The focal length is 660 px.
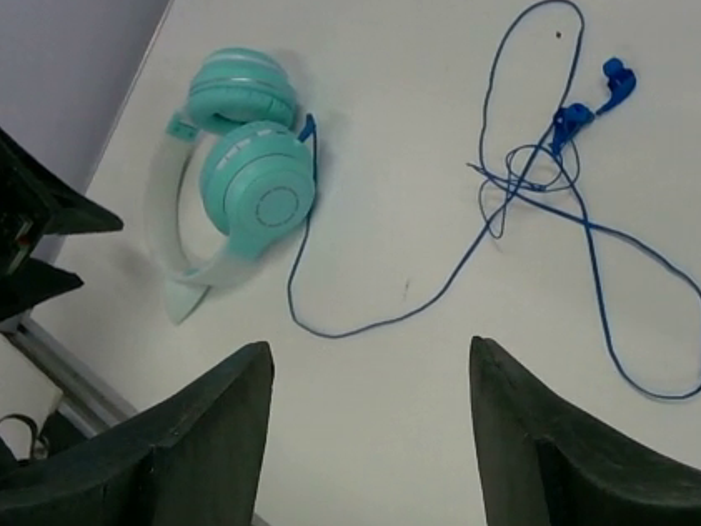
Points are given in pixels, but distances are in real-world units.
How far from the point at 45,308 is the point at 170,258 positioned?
0.197 m

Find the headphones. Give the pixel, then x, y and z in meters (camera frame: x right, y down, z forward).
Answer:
[248,173], at (-0.069, -0.061, 0.457)

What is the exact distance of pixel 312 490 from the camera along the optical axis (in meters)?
0.440

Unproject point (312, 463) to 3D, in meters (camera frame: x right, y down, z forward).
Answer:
(-0.026, 0.136, 0.446)

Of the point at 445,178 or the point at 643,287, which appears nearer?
the point at 643,287

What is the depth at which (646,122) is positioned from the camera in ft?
1.208

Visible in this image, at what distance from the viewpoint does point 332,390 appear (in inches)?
17.83

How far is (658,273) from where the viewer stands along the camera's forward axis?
34.2 cm

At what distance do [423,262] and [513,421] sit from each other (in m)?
0.345

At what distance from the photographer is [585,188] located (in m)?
0.380

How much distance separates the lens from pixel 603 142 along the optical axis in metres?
0.381

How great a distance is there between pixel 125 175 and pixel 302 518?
0.403 m

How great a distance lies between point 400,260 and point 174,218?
0.852 ft

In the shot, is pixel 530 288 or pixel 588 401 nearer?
pixel 588 401

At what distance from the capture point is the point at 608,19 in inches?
15.76

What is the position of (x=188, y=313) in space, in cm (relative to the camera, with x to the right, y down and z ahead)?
(-13.6, 4.3, 56.5)

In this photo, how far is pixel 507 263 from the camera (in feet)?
1.307

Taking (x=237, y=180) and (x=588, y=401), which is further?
(x=237, y=180)
